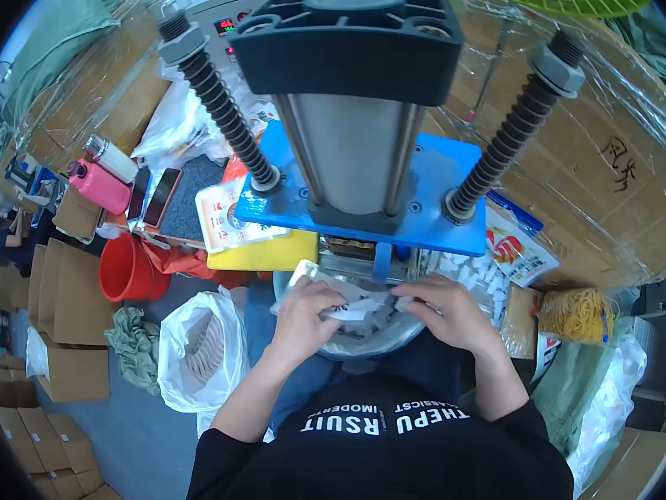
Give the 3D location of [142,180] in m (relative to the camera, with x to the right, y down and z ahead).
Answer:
(-0.538, -0.190, 0.552)

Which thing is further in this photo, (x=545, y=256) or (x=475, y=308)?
(x=545, y=256)

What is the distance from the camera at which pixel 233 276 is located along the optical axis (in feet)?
3.15

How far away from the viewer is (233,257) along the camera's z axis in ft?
1.44

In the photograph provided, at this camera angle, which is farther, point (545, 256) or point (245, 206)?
point (545, 256)

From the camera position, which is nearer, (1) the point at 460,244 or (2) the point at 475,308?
(1) the point at 460,244

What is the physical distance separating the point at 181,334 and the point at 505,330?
885mm

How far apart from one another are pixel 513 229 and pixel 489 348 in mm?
164

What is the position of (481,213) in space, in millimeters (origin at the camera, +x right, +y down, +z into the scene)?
(135, -33, 204)

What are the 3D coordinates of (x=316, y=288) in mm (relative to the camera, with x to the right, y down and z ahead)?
(-21, 48, 319)

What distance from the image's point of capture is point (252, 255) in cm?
43.8

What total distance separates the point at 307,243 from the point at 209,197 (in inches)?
7.88

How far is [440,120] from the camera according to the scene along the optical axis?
29.0cm

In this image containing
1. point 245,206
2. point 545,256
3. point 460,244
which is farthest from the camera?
point 545,256

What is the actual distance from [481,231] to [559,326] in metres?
0.26

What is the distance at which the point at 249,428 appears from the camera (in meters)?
0.28

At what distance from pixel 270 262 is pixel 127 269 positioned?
99.8cm

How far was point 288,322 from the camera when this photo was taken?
29.3 cm

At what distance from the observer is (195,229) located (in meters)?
0.49

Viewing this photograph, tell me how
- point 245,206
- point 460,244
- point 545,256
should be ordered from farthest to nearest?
point 545,256
point 245,206
point 460,244

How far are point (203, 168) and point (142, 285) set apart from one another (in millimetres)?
808

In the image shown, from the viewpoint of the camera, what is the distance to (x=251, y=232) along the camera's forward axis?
1.451 ft

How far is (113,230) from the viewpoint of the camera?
90.5 centimetres
